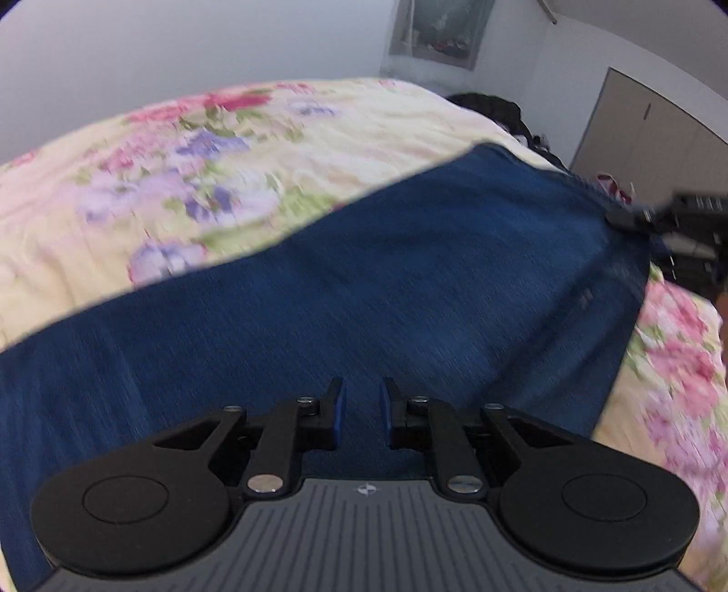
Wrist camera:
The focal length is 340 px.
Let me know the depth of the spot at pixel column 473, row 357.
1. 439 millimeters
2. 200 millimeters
2
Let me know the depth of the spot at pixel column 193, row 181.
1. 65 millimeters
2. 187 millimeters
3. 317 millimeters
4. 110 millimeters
3
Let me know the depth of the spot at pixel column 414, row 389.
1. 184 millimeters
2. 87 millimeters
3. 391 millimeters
1
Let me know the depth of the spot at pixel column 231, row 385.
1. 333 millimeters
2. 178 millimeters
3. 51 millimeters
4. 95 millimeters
2
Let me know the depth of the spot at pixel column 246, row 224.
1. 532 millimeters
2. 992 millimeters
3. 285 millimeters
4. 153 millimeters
3
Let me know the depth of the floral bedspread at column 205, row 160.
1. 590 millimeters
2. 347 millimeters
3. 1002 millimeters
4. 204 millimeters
2
